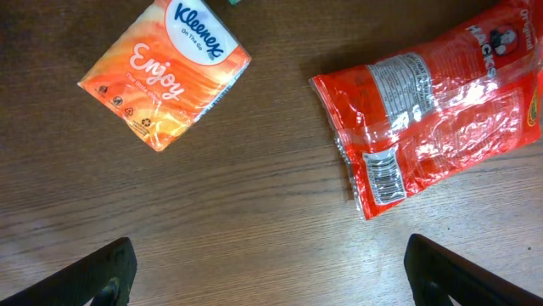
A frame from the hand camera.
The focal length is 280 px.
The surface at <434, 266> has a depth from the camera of 7.9 centimeters.
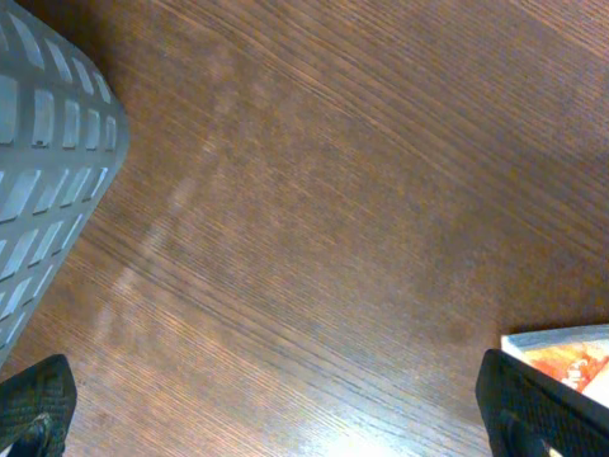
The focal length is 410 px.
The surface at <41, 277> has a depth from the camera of 22.7 centimeters.
